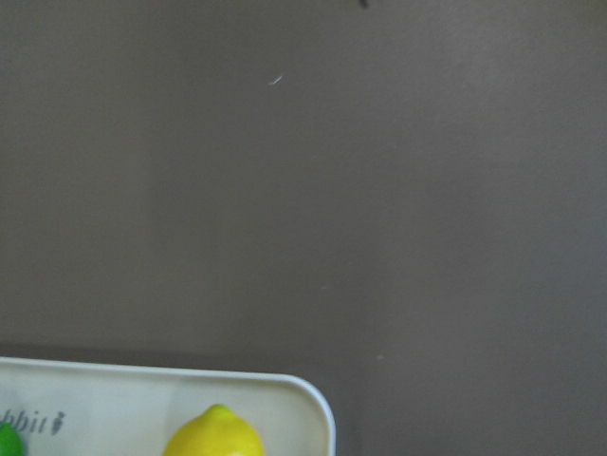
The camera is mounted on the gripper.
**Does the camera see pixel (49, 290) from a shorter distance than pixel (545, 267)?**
No.

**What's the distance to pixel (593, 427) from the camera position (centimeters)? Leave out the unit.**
25.7

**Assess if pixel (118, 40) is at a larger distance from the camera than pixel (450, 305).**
Yes.

